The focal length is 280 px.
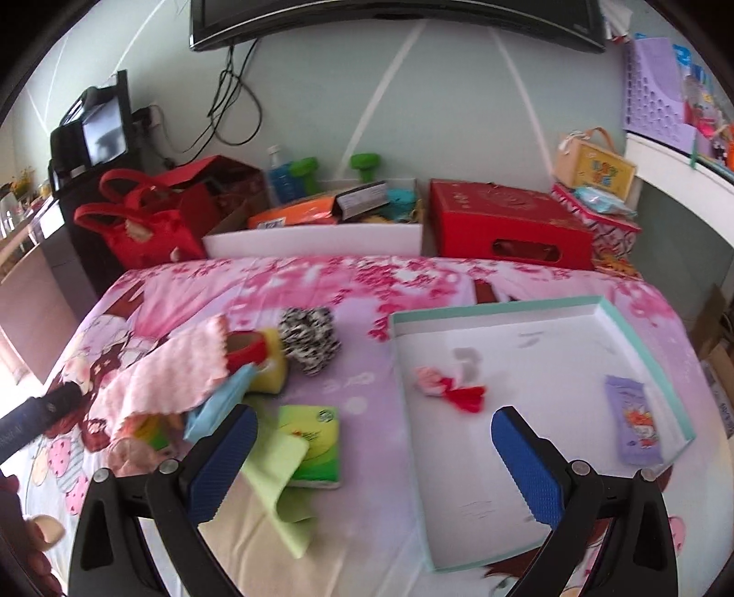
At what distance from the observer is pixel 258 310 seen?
335mm

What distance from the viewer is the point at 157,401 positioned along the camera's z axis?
164 mm

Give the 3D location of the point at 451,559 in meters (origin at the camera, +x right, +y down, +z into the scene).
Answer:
(0.053, 0.158, 0.136)

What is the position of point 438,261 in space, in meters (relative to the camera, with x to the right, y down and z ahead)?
(0.099, -0.093, 0.404)

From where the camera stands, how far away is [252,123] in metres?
0.550

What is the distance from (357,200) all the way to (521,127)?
1.605ft

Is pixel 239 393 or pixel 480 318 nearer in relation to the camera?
pixel 239 393

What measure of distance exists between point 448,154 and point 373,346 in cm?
56.4

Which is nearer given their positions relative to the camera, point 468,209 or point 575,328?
point 575,328

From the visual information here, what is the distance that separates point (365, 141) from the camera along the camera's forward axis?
58.6 centimetres

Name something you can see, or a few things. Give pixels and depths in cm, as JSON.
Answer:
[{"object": "white tray", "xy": [504, 505], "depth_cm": 15.8}]

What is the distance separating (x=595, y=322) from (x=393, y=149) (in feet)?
1.893

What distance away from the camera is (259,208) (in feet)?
2.146

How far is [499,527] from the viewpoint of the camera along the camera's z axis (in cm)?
14.7

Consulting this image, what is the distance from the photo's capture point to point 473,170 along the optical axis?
604 millimetres

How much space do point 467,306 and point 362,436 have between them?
0.545ft

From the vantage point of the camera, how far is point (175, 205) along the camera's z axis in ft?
1.304

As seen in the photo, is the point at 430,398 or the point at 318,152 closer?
the point at 430,398
